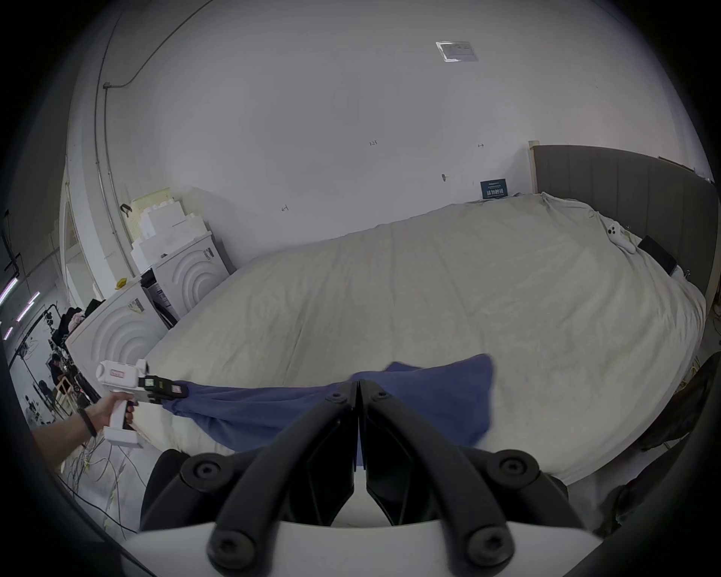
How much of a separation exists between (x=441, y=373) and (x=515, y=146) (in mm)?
1403

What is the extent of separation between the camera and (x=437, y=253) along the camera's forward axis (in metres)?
0.624

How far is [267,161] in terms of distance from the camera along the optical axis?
1.106 meters

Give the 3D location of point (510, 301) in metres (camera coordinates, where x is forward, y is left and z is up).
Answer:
(0.361, -0.302, -0.026)

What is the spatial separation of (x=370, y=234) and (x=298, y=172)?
62.0cm

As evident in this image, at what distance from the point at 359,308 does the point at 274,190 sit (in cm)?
111.4

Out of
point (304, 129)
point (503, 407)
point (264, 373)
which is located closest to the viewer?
point (503, 407)

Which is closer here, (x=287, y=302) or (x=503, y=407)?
(x=503, y=407)

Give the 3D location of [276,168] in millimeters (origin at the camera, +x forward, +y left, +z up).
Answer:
(1128, 522, 746)

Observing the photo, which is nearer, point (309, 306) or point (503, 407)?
point (503, 407)

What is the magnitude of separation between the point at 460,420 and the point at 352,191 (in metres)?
1.216

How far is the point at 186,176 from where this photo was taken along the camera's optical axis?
1159 mm

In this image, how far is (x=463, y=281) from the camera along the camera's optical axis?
470mm

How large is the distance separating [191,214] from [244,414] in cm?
157.8

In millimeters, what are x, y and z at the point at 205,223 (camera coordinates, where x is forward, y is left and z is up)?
(1363, 1236, 521)

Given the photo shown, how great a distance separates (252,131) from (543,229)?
159.8 cm

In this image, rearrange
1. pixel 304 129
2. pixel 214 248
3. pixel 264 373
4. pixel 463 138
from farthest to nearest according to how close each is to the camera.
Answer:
pixel 214 248
pixel 304 129
pixel 463 138
pixel 264 373

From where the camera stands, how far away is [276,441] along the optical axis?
0.179ft

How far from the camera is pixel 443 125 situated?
2.969 feet

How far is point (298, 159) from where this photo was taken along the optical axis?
1.092 m

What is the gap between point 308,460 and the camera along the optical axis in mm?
53

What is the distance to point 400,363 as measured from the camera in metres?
0.337
